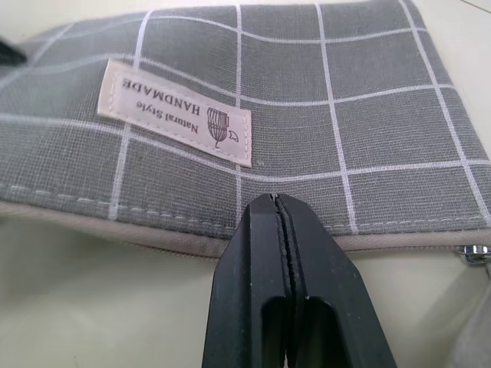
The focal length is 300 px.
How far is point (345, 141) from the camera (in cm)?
10.9
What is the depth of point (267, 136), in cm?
11.3
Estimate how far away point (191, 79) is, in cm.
11.0
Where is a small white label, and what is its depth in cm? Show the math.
Location: (136, 97)
Edge pixels: (102, 85), (250, 138)
Size in the image = √((250 − 102)² + (138 − 85)²) = 157 px
Real size ≈ 5.2 cm
Depth = focal length × real size ÷ size in the image = 300 × 5.2 ÷ 157 = 9.9 cm
